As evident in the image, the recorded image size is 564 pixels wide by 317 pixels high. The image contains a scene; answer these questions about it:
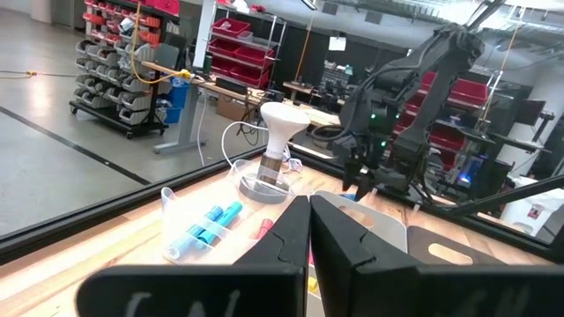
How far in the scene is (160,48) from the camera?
8.604 ft

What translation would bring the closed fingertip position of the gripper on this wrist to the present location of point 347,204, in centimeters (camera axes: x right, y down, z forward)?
(8.7, 4.8, 33.1)

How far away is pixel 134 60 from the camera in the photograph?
2.67 meters

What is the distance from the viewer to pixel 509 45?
12.721 ft

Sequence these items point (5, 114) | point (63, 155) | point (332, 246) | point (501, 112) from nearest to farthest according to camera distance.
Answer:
point (332, 246), point (63, 155), point (5, 114), point (501, 112)

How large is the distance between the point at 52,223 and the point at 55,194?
187.5 centimetres

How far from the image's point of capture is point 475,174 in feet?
11.15

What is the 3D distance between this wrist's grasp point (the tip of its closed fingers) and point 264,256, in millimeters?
50

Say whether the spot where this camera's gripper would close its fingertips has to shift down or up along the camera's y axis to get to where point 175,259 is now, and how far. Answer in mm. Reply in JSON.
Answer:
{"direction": "down", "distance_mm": 94}

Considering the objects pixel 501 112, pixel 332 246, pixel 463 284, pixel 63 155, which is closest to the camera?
pixel 463 284

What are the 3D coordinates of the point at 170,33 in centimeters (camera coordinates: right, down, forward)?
(-105.0, -117.5, 260.9)

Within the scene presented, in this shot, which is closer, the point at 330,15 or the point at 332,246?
the point at 332,246

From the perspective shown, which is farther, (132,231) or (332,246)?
(132,231)

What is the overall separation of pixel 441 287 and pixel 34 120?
3589 mm

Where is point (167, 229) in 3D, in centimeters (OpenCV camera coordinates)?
(-13.4, 7.8, 32.7)

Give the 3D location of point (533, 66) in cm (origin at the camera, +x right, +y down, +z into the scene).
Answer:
(335.8, -127.9, 380.4)

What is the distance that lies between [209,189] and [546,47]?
16.692 feet

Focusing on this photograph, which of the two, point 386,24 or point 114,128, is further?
point 386,24

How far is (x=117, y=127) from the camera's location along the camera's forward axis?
3.02 metres

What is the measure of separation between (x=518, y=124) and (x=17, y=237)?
4.20m

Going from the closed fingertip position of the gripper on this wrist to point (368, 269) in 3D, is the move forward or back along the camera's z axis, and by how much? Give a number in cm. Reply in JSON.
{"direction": "back", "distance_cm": 5.3}

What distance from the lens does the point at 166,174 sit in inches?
94.81

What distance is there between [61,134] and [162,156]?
89.5 cm

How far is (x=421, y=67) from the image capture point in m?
0.54

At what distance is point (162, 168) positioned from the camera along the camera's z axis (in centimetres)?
249.4

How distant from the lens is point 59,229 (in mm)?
318

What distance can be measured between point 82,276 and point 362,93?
0.47 m
